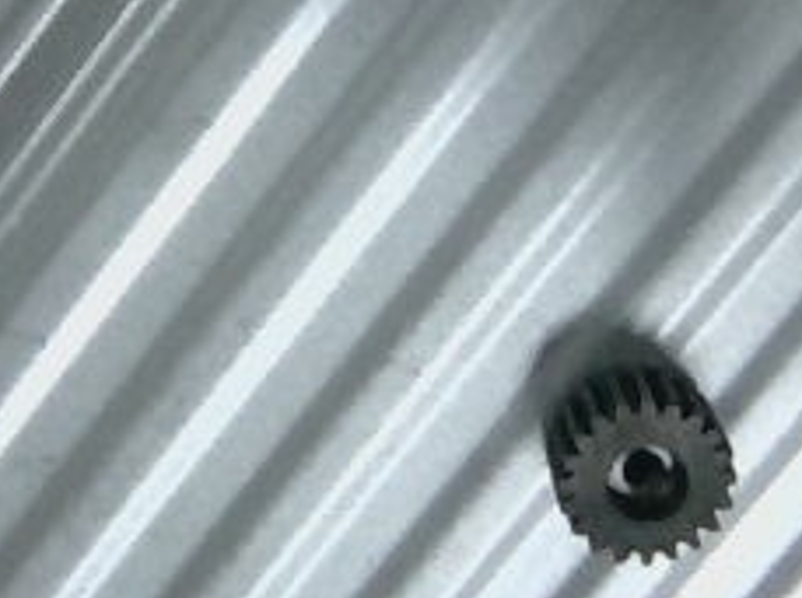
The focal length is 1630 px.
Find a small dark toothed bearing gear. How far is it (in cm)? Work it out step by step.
Location: (635, 438)
Opposite edges: (582, 377), (692, 543)
Span in pixels = sqrt((692 - 582)^2 + (543 - 377)^2) = 199 px
Real span: about 2.3 cm
Distance = focal length * real span / span in pixels = 1630 * 2.3 / 199 = 18.8 cm
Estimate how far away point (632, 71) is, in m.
0.19
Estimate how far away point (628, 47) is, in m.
0.19
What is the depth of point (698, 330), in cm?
20.0
